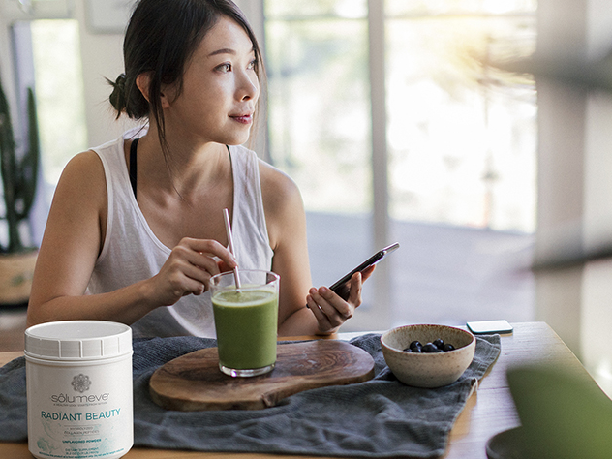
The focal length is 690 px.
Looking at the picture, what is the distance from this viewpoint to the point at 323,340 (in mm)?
1055

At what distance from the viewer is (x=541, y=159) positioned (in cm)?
24

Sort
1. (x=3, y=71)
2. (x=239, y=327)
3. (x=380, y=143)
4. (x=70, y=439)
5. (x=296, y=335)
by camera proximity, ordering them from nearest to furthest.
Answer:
1. (x=70, y=439)
2. (x=239, y=327)
3. (x=296, y=335)
4. (x=380, y=143)
5. (x=3, y=71)

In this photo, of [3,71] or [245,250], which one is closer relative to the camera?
[245,250]

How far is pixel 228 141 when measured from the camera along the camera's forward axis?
133cm

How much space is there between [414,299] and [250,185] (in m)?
1.87

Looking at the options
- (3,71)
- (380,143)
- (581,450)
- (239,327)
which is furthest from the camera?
(3,71)

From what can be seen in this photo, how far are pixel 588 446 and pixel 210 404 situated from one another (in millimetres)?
671

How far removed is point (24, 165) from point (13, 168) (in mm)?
67

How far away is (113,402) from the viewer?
701mm

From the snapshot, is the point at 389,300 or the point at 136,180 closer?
the point at 136,180

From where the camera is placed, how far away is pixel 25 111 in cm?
408

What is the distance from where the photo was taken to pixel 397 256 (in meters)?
3.14

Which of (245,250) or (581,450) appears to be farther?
(245,250)

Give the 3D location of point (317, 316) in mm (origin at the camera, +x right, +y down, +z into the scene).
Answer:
(18, 141, 1119)

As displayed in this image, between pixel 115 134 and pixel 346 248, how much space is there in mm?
1243

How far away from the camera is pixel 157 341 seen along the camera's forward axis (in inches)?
41.6

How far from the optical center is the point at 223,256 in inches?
40.5

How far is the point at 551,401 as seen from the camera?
0.20 m

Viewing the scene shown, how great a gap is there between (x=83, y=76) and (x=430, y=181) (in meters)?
1.82

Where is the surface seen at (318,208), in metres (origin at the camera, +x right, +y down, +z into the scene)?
(0.06, -0.10, 3.33)

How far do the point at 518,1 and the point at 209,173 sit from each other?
4.17 feet

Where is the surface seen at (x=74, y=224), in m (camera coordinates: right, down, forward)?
(-0.42, -0.01, 1.30)
